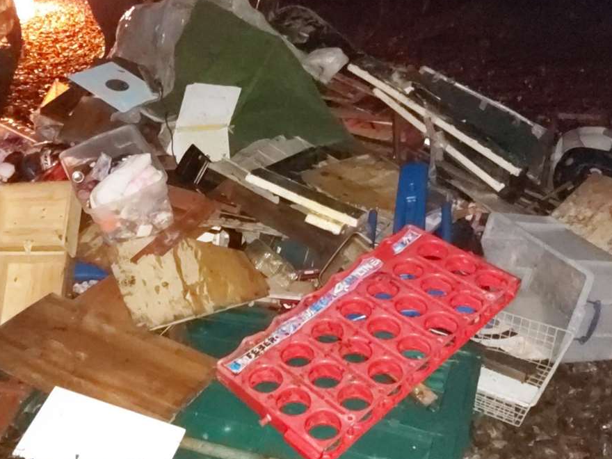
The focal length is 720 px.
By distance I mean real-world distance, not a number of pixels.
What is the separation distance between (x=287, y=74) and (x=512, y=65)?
296cm

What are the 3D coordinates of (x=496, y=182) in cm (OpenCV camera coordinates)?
(90, -22, 347)

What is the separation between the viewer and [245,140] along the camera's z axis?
3.45 m

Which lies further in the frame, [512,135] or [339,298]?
[512,135]

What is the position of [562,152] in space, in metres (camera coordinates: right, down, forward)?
(1.29, -0.38, 3.70)

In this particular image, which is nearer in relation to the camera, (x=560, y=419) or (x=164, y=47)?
(x=560, y=419)

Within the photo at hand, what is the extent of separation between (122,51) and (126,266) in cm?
185

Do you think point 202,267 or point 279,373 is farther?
point 202,267

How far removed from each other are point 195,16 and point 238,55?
0.39 meters

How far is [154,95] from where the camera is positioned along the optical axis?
3.77 m

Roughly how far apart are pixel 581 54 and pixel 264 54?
361 cm

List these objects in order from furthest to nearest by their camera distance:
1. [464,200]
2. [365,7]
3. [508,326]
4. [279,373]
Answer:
[365,7], [464,200], [508,326], [279,373]

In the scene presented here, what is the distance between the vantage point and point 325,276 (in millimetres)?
2952

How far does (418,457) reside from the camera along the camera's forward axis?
7.47ft

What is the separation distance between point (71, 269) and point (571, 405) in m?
2.03

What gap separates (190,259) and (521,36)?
4675mm

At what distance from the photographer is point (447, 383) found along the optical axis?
254 centimetres

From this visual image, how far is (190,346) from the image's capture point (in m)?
2.73

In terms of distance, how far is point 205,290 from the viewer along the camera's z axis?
284cm

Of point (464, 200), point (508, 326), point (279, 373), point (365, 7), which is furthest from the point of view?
point (365, 7)

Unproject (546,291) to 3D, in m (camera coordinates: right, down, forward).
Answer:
(0.91, 0.24, 2.78)

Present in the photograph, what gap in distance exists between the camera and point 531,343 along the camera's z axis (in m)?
2.74

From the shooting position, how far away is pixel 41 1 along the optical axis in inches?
309
